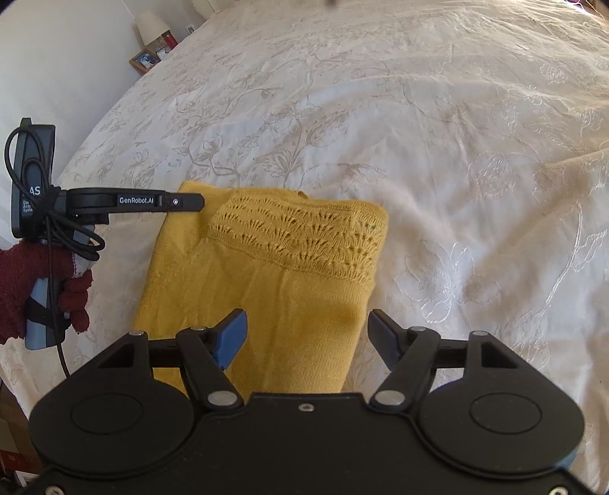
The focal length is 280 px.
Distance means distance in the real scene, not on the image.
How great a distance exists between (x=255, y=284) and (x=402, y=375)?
6.22 inches

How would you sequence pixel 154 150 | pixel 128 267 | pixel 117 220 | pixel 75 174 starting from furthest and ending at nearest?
pixel 75 174, pixel 154 150, pixel 117 220, pixel 128 267

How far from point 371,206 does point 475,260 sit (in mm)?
92

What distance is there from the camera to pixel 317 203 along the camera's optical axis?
0.751 ft

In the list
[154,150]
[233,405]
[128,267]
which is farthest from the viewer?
[154,150]

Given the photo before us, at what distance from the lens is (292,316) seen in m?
0.183

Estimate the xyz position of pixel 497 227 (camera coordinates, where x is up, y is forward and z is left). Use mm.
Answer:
(17, 194, -155)

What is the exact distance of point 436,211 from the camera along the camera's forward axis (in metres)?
0.223

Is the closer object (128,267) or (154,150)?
(128,267)

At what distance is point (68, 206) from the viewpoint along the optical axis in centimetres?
14.4

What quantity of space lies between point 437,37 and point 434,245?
0.438 meters

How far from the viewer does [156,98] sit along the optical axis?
2.255 ft

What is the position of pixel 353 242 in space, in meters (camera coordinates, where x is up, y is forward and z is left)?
(0.004, 0.193, -0.032)

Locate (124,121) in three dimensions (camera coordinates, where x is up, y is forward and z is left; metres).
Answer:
(0.407, 0.707, 0.587)

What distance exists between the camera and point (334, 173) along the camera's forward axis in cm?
27.9

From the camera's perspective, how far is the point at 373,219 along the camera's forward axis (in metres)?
0.200

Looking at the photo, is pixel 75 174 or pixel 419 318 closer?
pixel 419 318

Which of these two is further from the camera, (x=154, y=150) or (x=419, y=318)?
(x=154, y=150)

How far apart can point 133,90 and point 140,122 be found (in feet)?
1.307

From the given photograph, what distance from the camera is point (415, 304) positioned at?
0.616ft

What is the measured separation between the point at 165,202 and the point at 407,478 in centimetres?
22.4

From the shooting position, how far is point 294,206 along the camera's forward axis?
0.776ft

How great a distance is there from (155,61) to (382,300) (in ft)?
6.925
